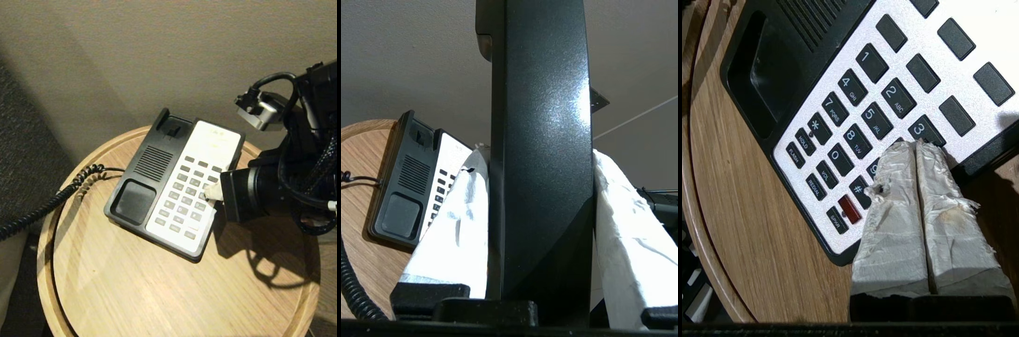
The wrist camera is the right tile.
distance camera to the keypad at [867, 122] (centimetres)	13.8
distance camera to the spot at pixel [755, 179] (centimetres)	25.9
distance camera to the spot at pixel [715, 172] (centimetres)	29.2
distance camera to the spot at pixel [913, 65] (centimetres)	11.8
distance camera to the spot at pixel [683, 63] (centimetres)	29.1
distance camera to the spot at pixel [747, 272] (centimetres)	28.3
